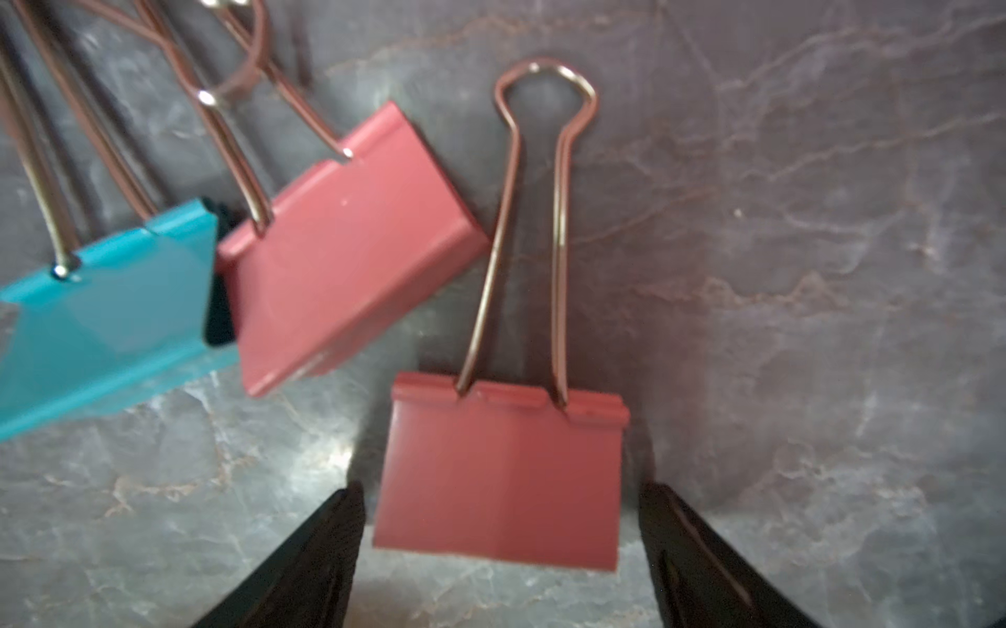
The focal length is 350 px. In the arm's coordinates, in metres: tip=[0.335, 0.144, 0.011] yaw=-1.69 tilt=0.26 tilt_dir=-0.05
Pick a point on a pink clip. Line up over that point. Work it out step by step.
Pink clip: at (501, 472)
Spot straight below the gripper: (499, 502)
Error right in the picture ~ 0.001 m
Error up in the picture ~ 0.023 m
Picture right, in the arm's axes = (cos(yaw), sin(yaw)) = (cos(-1.69), sin(-1.69)) = (-0.119, -0.993)
Picture up, in the arm's axes = (-sin(yaw), cos(yaw)) = (0.993, -0.119)
Move = error right * picture right + error up * picture up = 0.001 * (-0.119, -0.993) + 0.023 * (0.993, -0.119) = (0.023, -0.004) m
Target = tip + move = (0.335, 0.144) + (0.023, -0.004) = (0.358, 0.140) m
Distance to move = sqrt(0.023**2 + (-0.004)**2) = 0.023 m
Lined up before moving (within 0.02 m)? 0.023 >= 0.02, so no
